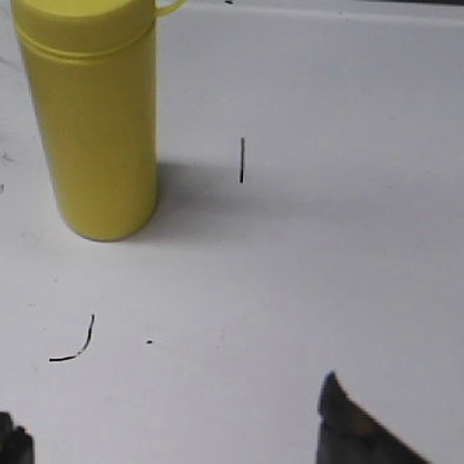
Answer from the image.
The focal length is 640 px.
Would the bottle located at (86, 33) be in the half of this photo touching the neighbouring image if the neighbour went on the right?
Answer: No
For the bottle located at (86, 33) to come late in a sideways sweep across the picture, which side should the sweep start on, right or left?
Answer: Right
